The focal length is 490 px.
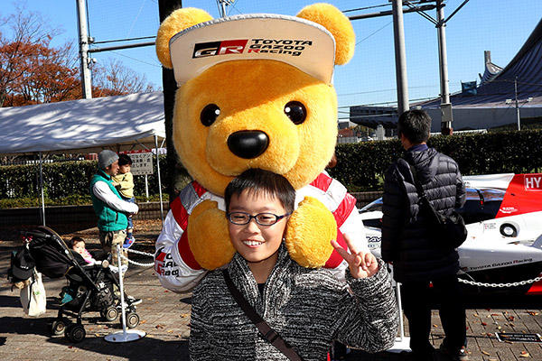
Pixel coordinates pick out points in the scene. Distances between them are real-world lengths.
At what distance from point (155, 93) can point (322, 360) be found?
32.3 feet

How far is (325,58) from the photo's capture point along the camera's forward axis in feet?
7.48

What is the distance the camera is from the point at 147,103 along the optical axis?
423 inches

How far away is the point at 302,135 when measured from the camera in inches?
85.5

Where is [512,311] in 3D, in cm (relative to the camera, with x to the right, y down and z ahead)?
(280, 152, 572)

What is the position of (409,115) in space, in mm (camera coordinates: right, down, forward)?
(1067, -504, 3805)

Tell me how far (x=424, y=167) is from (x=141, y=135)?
6.90m

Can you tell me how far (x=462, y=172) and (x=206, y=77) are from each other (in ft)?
45.8

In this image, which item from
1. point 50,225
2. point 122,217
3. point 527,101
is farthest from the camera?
point 527,101

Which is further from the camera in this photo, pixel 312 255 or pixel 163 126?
pixel 163 126

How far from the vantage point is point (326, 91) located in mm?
2338

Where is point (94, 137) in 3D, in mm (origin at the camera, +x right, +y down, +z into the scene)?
(-3559, -865, 9961)

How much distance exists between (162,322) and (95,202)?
1.76m

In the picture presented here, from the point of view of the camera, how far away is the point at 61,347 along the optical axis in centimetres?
533

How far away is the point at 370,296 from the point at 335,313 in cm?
25

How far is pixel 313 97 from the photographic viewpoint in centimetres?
225

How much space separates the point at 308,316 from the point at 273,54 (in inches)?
45.7

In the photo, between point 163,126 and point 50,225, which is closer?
point 163,126

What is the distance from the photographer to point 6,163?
2519 centimetres

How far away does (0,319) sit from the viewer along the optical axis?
6477 millimetres

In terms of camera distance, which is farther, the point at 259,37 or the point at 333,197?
the point at 333,197

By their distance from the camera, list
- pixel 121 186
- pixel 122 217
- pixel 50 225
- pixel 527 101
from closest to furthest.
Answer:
pixel 122 217
pixel 121 186
pixel 50 225
pixel 527 101

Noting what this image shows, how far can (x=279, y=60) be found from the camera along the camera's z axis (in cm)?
230
